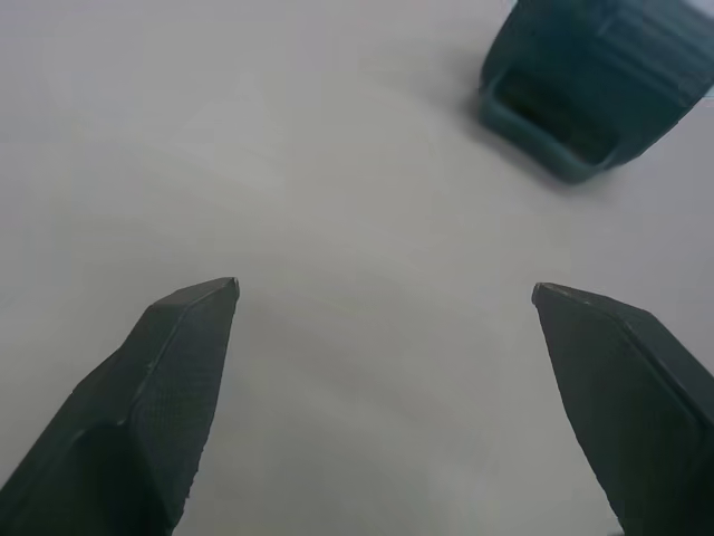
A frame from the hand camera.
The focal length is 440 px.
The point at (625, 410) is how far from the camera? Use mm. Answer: 67 mm
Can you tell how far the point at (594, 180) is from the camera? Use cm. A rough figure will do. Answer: 20 cm
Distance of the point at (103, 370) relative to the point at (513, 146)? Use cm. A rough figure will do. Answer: 19 cm
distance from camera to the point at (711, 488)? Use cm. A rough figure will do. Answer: 5 cm
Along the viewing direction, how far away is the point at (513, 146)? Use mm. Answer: 201 mm
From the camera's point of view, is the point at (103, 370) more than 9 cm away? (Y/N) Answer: N
